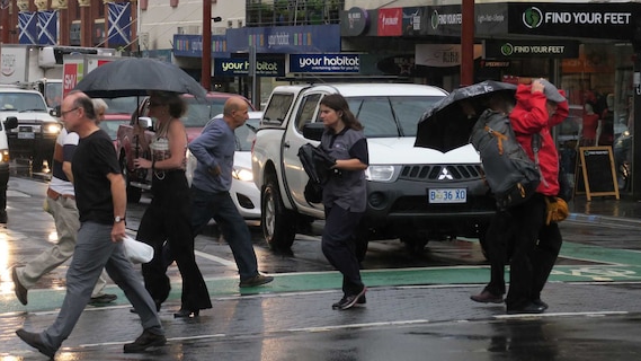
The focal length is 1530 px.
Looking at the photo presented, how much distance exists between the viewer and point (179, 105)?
12.0m

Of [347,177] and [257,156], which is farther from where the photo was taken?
[257,156]

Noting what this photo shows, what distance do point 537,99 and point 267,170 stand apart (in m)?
7.13

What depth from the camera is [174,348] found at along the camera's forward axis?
10.6 meters

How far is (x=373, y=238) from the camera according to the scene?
15.9 metres

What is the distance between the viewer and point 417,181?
15.3 m

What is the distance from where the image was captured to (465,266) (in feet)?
52.0

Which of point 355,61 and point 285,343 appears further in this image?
point 355,61

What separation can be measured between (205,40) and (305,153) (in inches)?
913

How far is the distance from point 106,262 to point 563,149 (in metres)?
18.3

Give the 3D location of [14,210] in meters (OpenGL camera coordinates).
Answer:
(-4.73, -0.46, -23.55)

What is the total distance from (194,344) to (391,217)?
15.7ft

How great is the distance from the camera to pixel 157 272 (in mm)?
12454

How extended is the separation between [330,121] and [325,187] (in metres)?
0.55

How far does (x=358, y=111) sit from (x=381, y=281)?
2.93 meters

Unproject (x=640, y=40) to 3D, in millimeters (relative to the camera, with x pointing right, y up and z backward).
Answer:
(5634, 2472, -27201)

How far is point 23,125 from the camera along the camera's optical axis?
36548mm

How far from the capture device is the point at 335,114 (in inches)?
480

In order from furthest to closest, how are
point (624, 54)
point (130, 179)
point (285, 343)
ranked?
1. point (624, 54)
2. point (130, 179)
3. point (285, 343)

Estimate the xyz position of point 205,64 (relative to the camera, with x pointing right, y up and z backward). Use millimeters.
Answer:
(-2615, 2628, -34813)

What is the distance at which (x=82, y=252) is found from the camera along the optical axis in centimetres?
1017

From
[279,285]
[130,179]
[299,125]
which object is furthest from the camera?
[130,179]

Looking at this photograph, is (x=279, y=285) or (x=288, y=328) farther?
(x=279, y=285)
